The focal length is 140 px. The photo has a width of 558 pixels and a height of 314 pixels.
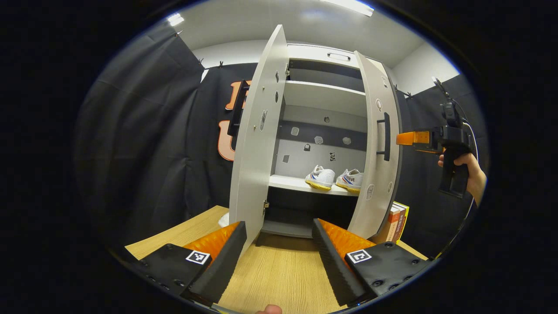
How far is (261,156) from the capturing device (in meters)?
0.337

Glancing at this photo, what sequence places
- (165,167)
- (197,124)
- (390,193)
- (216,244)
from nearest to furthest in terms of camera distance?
(216,244)
(390,193)
(165,167)
(197,124)

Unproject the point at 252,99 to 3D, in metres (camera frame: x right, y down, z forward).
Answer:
(-0.047, -0.120, 0.225)

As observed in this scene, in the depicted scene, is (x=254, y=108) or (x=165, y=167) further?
(x=165, y=167)

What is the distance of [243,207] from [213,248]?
185 millimetres

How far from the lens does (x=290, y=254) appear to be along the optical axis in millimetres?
459

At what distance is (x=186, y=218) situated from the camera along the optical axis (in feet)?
2.653

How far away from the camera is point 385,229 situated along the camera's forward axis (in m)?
0.392

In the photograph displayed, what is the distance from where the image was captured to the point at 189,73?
71.6 centimetres

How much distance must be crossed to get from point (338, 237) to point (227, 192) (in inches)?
39.69

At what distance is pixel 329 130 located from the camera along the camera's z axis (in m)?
0.727

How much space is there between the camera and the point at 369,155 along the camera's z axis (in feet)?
0.852

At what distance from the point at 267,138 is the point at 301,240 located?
596 millimetres

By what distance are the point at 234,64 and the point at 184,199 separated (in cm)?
137.4

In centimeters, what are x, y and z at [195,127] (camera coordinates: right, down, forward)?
(-60.9, -25.9, 87.2)

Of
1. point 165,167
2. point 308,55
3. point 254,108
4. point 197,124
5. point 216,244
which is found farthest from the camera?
point 197,124

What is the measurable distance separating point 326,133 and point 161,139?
1.002 metres

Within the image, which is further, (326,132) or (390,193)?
(326,132)

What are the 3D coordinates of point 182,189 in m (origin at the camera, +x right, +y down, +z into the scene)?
(-0.683, 0.245, 0.800)

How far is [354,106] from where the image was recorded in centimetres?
58.9

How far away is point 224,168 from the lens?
37.91 inches

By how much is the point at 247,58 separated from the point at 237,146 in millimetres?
1382

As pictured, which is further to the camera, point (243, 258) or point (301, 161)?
point (301, 161)
